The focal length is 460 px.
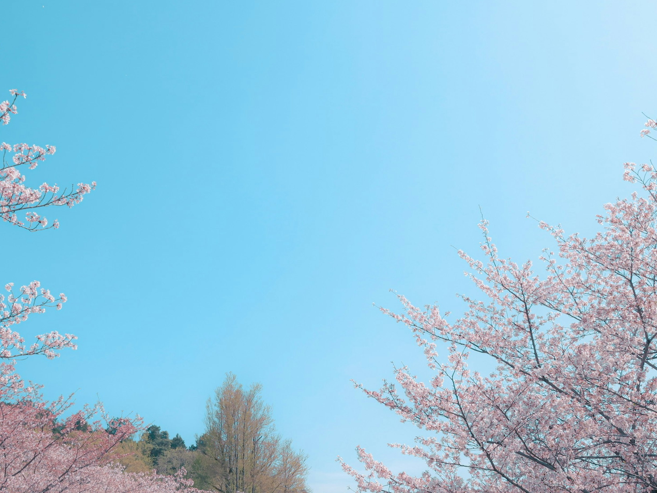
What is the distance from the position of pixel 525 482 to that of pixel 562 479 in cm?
61

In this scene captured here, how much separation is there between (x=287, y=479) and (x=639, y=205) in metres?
26.8

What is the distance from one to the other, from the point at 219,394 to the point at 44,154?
1055 inches

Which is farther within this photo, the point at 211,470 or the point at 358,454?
the point at 211,470

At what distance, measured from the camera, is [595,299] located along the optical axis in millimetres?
6450

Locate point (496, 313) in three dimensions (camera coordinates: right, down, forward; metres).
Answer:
(2.33, 0.94, 6.66)

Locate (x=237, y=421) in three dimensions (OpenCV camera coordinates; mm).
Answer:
(-5615, 10631, 27688)

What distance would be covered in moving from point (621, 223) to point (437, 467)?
3849mm

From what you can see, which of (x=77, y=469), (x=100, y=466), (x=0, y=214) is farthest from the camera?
(x=100, y=466)

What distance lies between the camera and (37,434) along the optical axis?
911 cm

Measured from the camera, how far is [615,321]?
568 centimetres

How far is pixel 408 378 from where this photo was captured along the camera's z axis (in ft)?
19.6

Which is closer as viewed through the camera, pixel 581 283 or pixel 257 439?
pixel 581 283

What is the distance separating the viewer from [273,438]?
28.2 m

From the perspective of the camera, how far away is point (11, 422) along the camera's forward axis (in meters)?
8.46

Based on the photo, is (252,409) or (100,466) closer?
(100,466)

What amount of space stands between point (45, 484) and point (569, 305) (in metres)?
9.51

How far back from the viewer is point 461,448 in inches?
200

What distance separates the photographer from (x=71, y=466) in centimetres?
856

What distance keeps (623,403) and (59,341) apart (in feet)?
19.1

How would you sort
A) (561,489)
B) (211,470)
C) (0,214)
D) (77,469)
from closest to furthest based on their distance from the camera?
1. (0,214)
2. (561,489)
3. (77,469)
4. (211,470)

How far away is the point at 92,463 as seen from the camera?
9.54 metres

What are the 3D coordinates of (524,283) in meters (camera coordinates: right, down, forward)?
(2.60, 0.49, 6.36)
